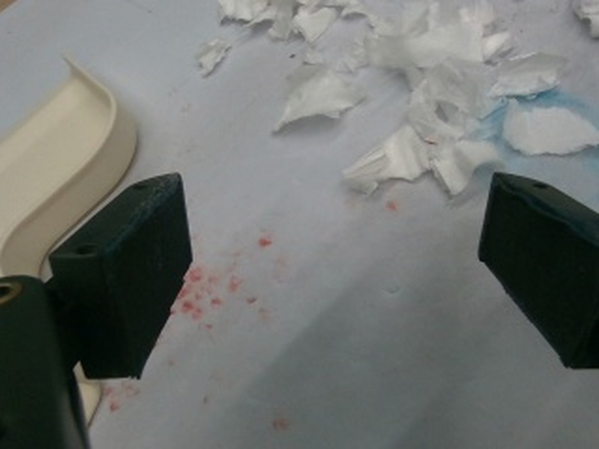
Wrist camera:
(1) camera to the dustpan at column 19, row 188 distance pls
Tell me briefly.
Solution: It's about 20.2 cm away.
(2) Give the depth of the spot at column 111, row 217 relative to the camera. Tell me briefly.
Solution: Roughly 8.4 cm.
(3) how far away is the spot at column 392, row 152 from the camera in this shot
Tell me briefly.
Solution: I'd say 14.6 cm.
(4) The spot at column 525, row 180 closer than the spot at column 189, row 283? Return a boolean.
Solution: True
